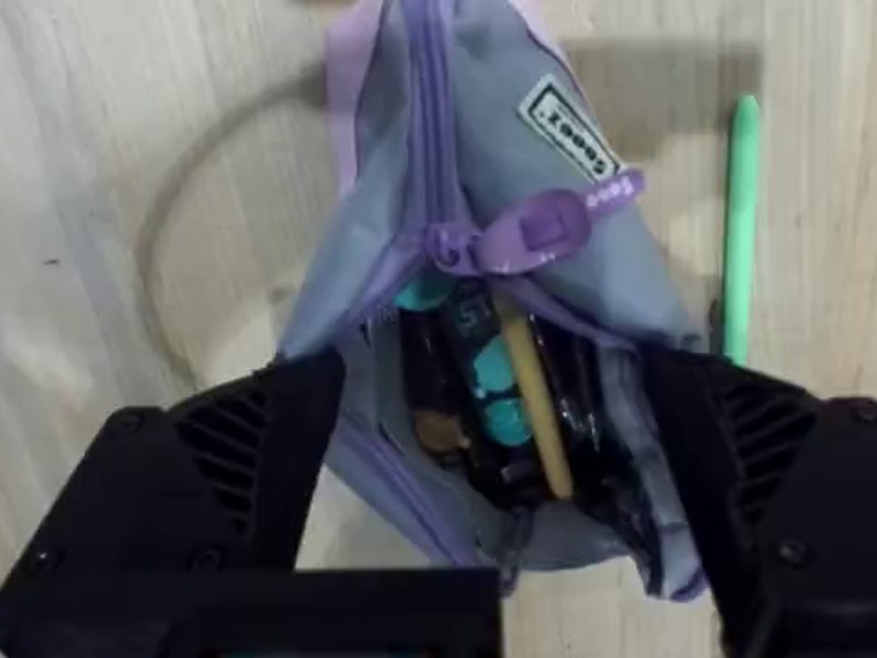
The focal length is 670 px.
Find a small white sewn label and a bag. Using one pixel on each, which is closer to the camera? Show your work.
Small white sewn label: pixel (558, 118), depth ≈ 20.3 cm
Bag: pixel (488, 184), depth ≈ 18.2 cm
Comparison: 18.2 < 20.3
Answer: bag
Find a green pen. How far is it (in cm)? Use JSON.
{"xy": [745, 122], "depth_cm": 24.9}
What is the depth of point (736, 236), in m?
0.264
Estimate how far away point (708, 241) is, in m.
0.270
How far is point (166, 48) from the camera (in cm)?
23.5
